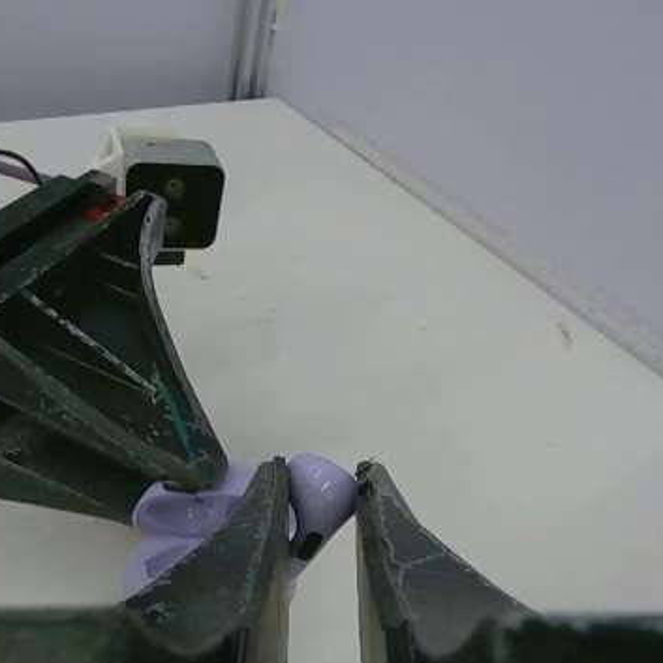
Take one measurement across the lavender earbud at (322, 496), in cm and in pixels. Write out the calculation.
Real size ~ 1.7 cm
Opposite edges: (320, 456), (325, 544)
Size in pixels = sqrt((325 - 320)**2 + (544 - 456)**2) = 88 px
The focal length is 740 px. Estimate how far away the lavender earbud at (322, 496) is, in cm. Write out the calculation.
Distance from the camera = focal length * real size / size in pixels = 740 * 1.7 / 88 = 14.3 cm
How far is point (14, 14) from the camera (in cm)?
64.8
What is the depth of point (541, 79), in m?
0.582
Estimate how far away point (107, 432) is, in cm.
19.6
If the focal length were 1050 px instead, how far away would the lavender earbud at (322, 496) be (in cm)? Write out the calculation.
Distance from the camera = focal length * real size / size in pixels = 1050 * 1.7 / 88 = 20.3 cm
